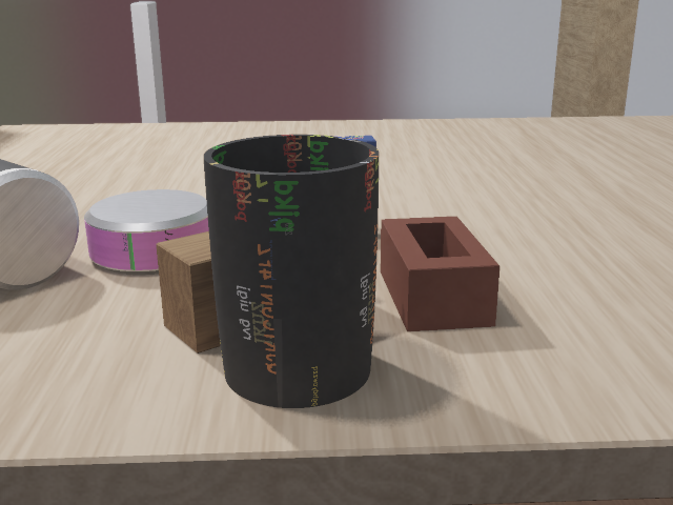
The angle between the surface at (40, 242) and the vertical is 0 degrees.
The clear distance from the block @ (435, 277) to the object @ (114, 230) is 116 mm.
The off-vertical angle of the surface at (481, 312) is 0 degrees.
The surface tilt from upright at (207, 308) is 0 degrees.
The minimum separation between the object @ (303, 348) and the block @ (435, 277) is 32 mm.
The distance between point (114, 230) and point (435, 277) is 207 mm.
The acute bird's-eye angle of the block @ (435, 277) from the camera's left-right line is 83 degrees.
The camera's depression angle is 21 degrees.
